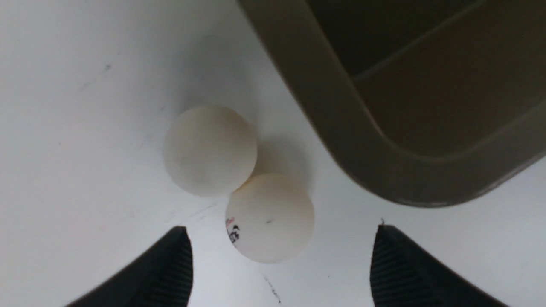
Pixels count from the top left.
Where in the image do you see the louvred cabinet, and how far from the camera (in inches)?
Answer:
Not in the image.
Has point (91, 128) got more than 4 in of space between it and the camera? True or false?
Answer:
True.
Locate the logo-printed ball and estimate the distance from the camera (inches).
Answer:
(269, 218), 6.4 in
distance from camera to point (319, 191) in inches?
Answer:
7.6
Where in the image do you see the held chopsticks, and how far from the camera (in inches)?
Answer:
Can't see any held chopsticks.
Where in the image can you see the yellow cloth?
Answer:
No yellow cloth visible.
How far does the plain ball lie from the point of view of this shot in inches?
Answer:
6.0
